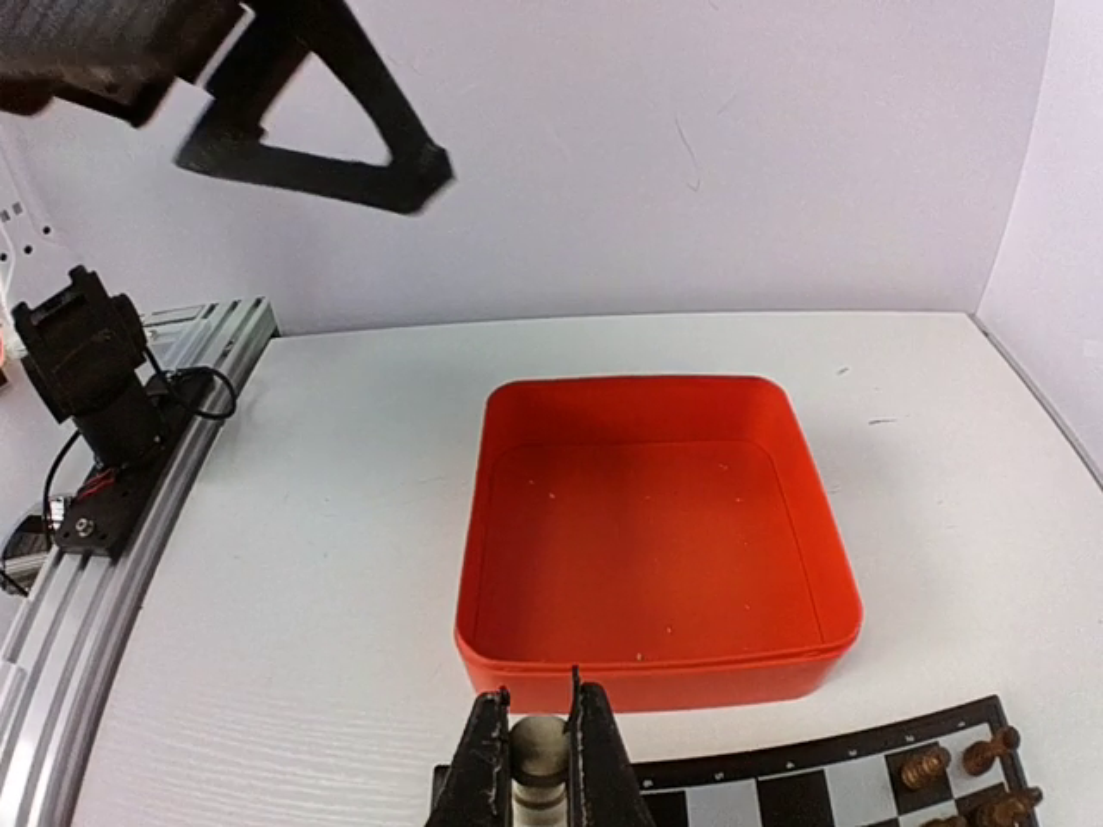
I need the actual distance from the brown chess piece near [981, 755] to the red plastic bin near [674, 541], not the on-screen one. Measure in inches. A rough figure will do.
8
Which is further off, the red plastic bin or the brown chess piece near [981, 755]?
red plastic bin
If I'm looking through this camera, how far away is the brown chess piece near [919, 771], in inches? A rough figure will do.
8
